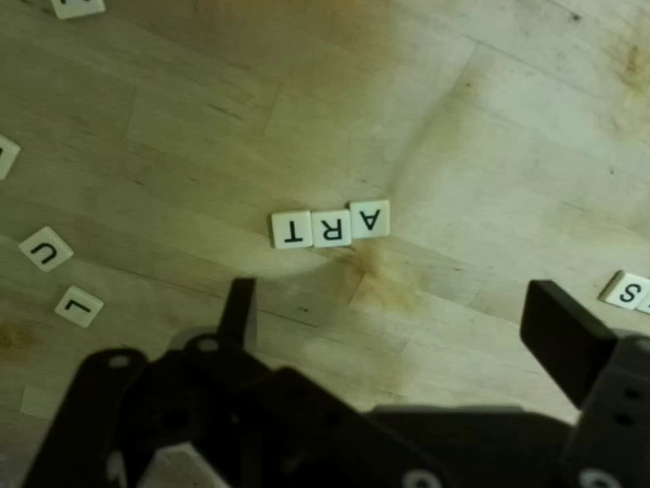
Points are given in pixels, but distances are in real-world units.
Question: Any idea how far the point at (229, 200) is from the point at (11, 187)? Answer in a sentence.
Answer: The point at (11, 187) lies at a distance from the point at (229, 200) of about 10.1 centimetres.

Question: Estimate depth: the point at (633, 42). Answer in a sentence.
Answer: The depth of the point at (633, 42) is 21.5 centimetres.

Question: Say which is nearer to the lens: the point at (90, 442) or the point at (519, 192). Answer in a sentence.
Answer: Of the point at (519, 192) and the point at (90, 442), the one nearer the lens is the point at (90, 442).

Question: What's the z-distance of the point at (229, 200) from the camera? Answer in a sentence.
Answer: The point at (229, 200) sits 23.3 centimetres from the camera.

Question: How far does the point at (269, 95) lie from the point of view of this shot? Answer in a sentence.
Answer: Measured from the camera, the point at (269, 95) is 21.2 centimetres away.

